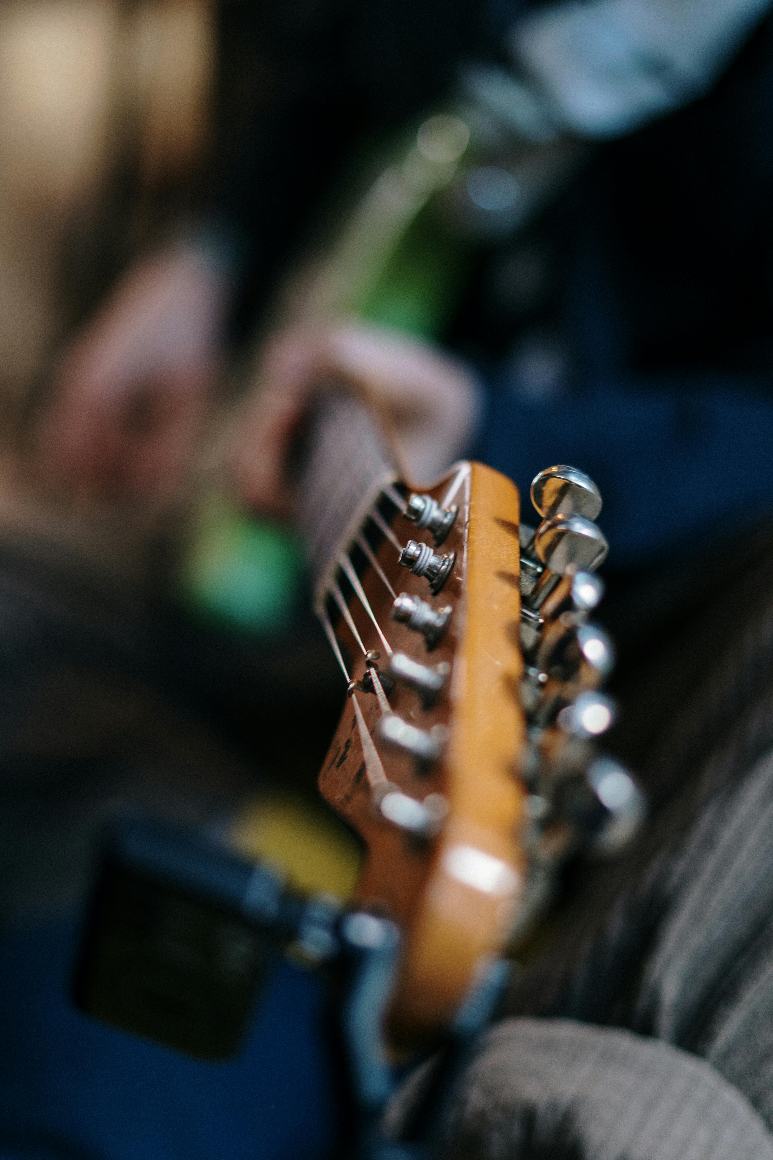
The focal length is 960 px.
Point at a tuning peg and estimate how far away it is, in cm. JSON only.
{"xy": [604, 805], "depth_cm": 18.4}
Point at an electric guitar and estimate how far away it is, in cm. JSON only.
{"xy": [460, 696], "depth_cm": 20.6}
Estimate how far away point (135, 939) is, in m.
0.28
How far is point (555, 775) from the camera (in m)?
0.20
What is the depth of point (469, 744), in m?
0.20
